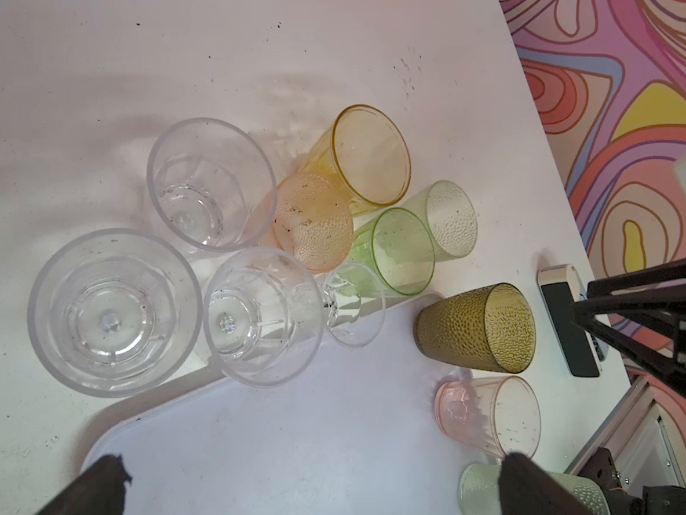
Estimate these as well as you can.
The Euclidean distance from the spot at column 259, row 436 to the pale lavender rectangular tray at column 295, row 489 measures 2.1 inches.
The pale lavender rectangular tray at column 295, row 489 is at a depth of 12.7 inches.
The straight-line distance between the spot at column 29, row 457 and the olive-brown dimpled tumbler at column 474, row 328 is 13.6 inches.
